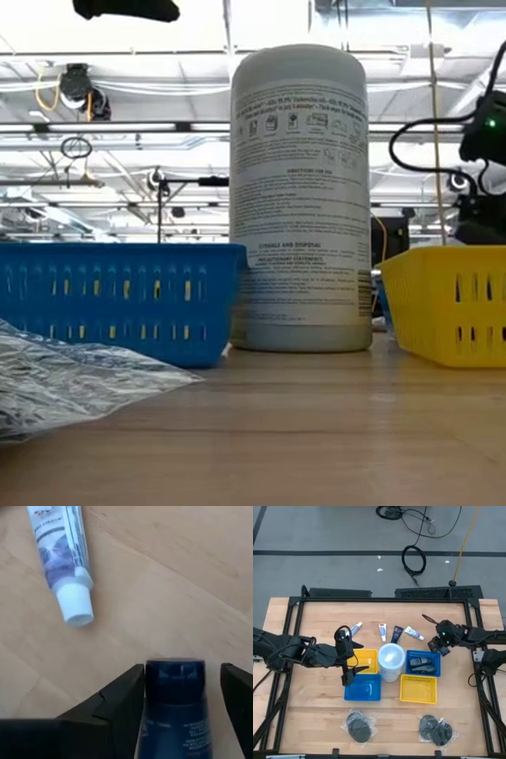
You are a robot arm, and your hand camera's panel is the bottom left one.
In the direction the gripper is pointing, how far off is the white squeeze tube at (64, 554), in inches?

1.4 in

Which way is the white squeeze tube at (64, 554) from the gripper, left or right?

left

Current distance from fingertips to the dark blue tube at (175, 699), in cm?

1.6 cm

